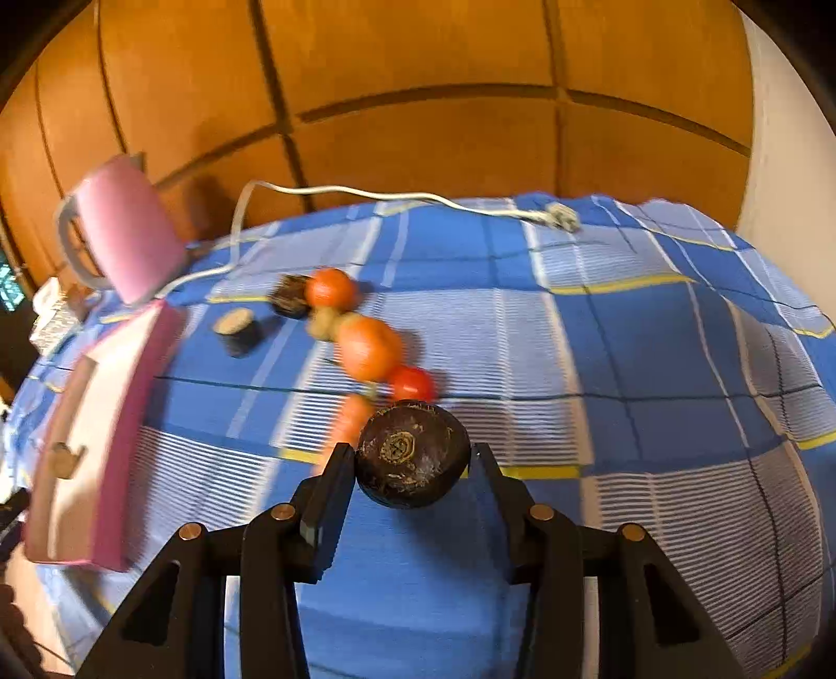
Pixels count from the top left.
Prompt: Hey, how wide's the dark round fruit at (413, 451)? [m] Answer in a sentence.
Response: The dark round fruit at (413, 451) is roughly 0.039 meters across.

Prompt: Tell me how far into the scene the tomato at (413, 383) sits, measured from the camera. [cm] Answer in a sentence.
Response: The tomato at (413, 383) is at a depth of 17.1 centimeters.

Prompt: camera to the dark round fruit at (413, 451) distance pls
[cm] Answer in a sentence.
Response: The distance between the lens and the dark round fruit at (413, 451) is 10.8 centimeters.

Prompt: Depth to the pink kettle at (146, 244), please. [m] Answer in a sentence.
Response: The pink kettle at (146, 244) appears at a camera distance of 0.324 meters.

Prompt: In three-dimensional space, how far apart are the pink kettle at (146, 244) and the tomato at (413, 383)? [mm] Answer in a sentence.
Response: The direct distance between the pink kettle at (146, 244) and the tomato at (413, 383) works out to 454 millimeters.

